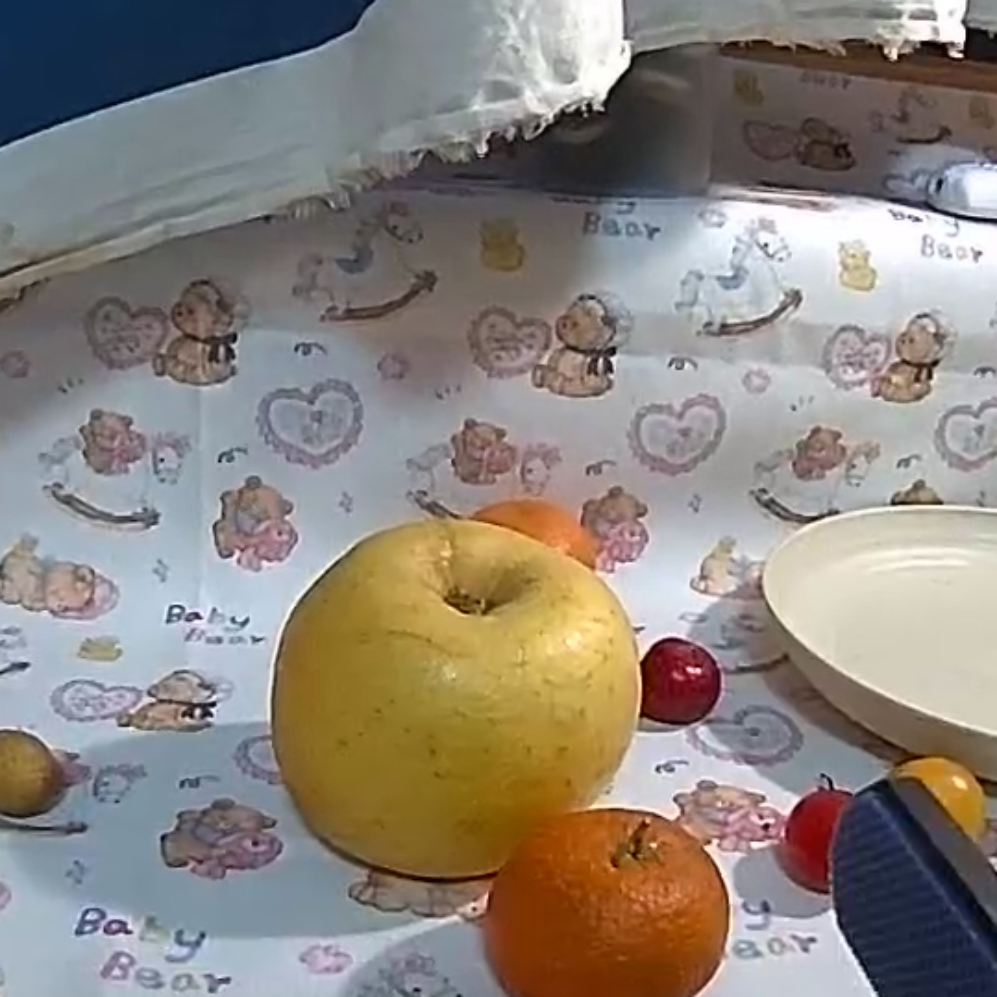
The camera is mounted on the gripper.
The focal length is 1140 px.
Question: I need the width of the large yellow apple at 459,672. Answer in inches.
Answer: 3.3

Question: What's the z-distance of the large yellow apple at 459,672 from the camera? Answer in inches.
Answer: 9.4

